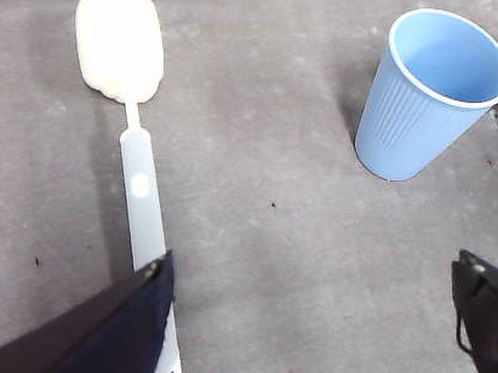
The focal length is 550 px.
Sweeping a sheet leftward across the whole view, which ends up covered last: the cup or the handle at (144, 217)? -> the handle
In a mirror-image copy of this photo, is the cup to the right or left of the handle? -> left
